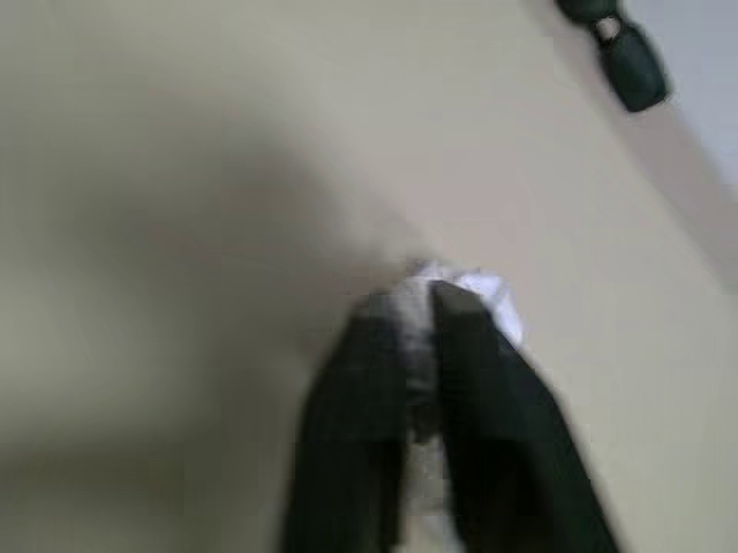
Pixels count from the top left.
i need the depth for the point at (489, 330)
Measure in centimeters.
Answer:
7.4 centimeters or so.
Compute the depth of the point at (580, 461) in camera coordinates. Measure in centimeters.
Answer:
It's 6.2 centimeters away.
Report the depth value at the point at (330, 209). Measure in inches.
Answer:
About 5.0 inches from the camera.
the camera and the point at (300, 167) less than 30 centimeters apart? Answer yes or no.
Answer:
yes
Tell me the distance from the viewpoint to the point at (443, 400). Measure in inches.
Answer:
Estimated at 2.8 inches.
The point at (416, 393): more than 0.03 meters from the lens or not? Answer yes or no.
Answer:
yes
